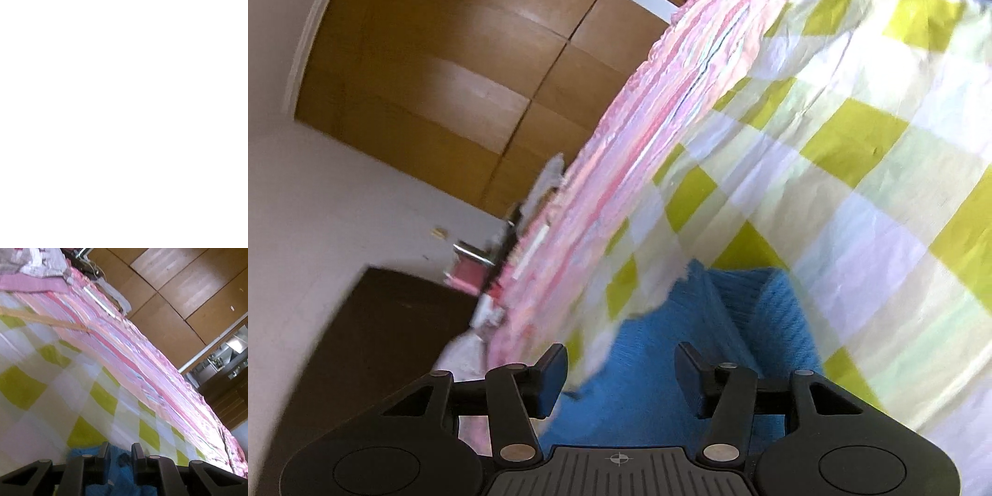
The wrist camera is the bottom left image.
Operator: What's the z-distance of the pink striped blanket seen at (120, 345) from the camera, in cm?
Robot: 65.6 cm
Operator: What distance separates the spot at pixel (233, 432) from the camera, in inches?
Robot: 89.9 in
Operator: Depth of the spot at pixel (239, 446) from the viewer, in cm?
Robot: 125.7 cm
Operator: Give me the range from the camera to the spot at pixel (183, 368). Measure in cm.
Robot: 243.1 cm
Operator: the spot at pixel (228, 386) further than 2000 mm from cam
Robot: Yes
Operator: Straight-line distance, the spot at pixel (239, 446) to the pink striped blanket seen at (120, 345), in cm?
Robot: 126.3 cm
